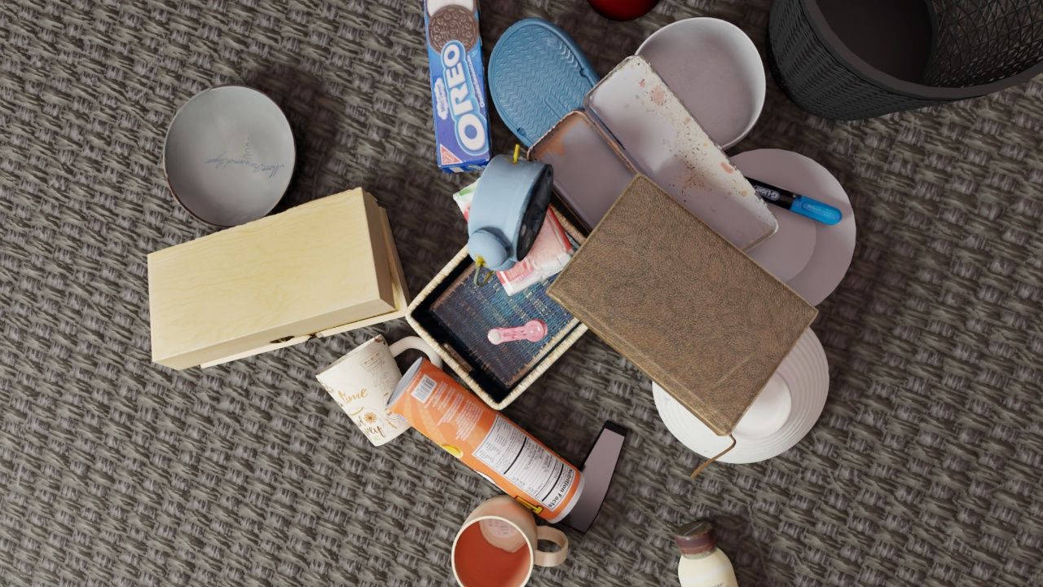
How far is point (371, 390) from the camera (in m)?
0.762
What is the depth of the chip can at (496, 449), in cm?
76.5
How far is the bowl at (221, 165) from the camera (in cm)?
80.9
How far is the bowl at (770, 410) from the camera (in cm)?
74.0
